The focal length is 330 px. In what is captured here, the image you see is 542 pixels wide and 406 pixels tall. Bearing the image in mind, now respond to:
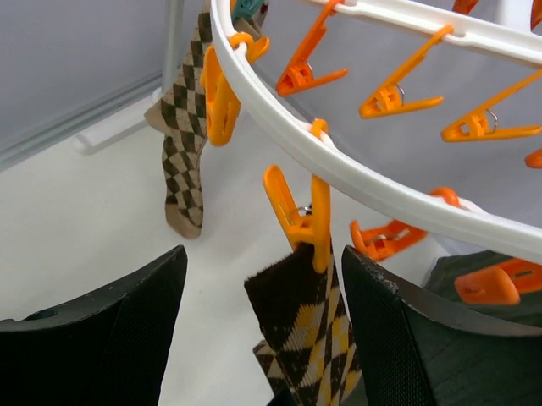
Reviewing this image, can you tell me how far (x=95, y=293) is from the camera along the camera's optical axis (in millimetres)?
89

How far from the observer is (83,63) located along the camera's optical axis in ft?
1.882

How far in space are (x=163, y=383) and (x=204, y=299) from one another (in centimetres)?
12.7

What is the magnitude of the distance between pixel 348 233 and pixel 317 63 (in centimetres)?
35.4

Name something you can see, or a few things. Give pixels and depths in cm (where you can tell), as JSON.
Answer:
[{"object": "hanger", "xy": [364, 178]}, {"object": "clip", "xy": [298, 223], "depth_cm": 14.9}, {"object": "sock", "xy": [292, 325], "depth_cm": 16.3}]

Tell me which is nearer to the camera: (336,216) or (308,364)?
(308,364)

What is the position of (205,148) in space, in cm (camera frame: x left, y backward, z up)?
(12.6, -63.8, 11.0)

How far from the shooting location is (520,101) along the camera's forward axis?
0.497 m

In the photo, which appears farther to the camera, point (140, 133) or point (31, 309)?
point (140, 133)

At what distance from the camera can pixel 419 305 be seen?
8.3 cm

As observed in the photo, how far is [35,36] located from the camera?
480 millimetres

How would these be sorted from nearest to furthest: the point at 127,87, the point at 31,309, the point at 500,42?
1. the point at 500,42
2. the point at 31,309
3. the point at 127,87

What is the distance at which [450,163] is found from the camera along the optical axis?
62.1 cm

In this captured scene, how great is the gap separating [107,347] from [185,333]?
1.490ft

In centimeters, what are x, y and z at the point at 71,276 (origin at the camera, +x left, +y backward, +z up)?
(29.1, -48.0, -10.3)

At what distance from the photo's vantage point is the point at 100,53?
1.918 feet

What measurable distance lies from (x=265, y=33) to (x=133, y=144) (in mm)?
373

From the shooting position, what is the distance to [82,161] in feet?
1.825
